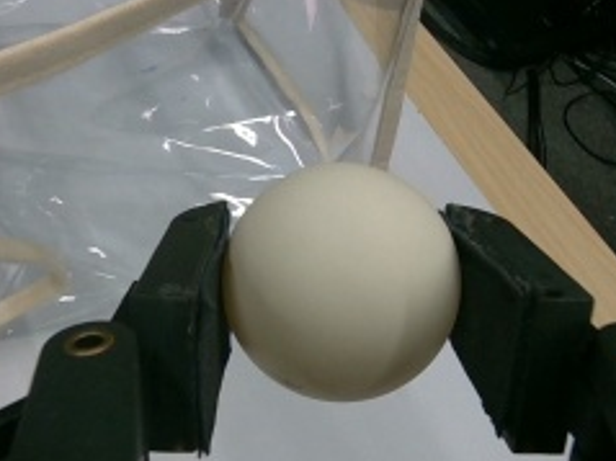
What distance is pixel x=591, y=240 from the camera at?
A. 0.285 m
B. 0.121 m
C. 0.436 m
D. 0.186 m
C
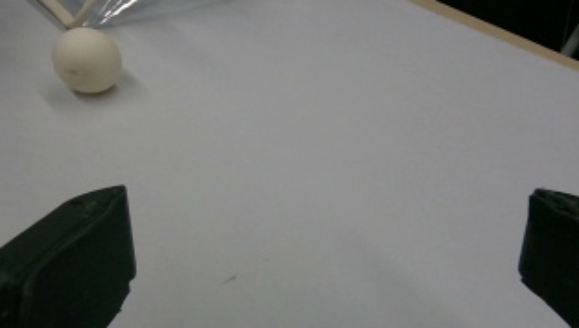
What distance is pixel x=50, y=46 from the camera at?
A. 0.137 m
B. 0.301 m
C. 1.450 m
D. 0.661 m
B
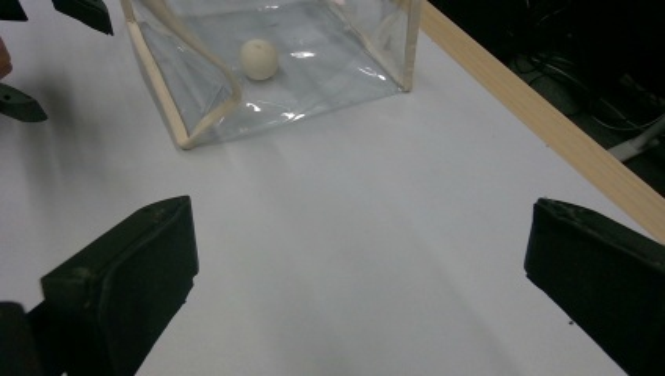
What distance is pixel x=334, y=60 from the camera at?
A. 0.392 m
B. 0.778 m
A
